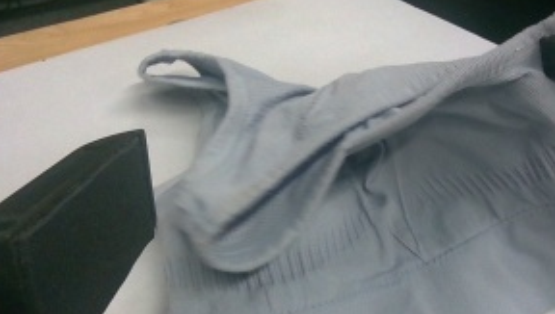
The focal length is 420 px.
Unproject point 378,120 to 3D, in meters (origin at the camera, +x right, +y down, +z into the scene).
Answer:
(0.054, -0.019, 0.217)

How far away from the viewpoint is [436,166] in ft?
0.80

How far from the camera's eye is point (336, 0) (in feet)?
1.68

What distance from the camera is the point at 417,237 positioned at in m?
0.24

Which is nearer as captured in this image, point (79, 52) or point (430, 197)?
point (430, 197)

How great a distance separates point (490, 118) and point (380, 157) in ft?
0.23

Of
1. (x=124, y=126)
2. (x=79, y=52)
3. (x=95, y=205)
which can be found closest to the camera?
(x=95, y=205)

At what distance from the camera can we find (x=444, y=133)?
0.791ft

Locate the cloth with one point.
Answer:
(374, 191)

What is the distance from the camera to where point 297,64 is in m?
0.40

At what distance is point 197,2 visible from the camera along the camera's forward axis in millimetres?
524

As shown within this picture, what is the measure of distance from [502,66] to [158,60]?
25.3cm

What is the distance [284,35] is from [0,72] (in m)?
0.26

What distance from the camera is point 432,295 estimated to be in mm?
225

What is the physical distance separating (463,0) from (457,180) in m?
0.69

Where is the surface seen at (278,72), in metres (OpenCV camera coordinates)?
(0.002, -0.079, 0.389)

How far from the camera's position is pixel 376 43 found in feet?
1.45

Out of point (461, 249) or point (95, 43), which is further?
point (95, 43)
